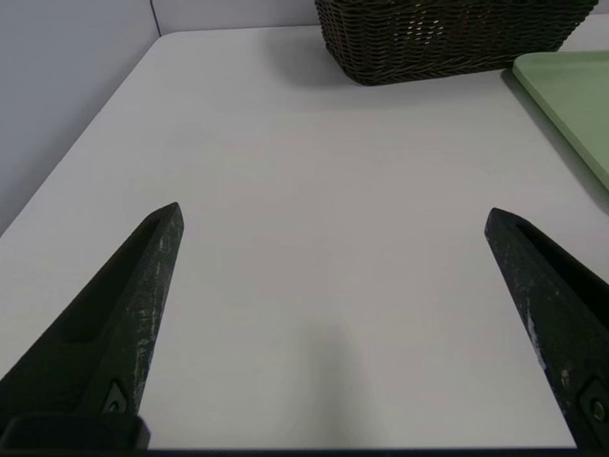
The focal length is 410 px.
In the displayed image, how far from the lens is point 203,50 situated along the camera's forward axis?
526mm

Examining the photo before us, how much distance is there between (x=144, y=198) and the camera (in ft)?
1.006

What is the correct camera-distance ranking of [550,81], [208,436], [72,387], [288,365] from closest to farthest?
1. [72,387]
2. [208,436]
3. [288,365]
4. [550,81]

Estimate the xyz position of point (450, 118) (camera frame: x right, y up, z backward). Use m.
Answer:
(0.132, 0.099, -0.370)

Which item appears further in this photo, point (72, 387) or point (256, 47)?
point (256, 47)

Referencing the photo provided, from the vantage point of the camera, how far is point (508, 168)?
312mm

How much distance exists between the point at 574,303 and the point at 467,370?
12.7cm

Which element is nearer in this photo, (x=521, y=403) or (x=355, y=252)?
(x=521, y=403)

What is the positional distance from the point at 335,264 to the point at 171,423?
12.3 centimetres

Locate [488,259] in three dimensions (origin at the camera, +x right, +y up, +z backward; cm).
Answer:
(11.1, -1.9, -24.7)

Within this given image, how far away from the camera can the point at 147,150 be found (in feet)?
1.169

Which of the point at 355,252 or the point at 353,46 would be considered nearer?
the point at 355,252

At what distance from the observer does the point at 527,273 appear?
3.95 inches

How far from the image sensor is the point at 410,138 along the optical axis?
0.349 meters

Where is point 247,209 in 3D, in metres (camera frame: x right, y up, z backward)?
(-0.041, 0.013, -0.291)

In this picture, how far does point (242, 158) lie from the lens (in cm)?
33.9

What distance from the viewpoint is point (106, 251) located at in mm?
268

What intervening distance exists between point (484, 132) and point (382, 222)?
0.484 feet

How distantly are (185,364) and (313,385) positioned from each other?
66 mm

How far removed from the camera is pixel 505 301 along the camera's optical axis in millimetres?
224

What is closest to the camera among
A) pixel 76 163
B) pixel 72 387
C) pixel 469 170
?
pixel 72 387

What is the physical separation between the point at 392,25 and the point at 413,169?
17.2 cm

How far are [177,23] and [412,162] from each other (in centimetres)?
43.6
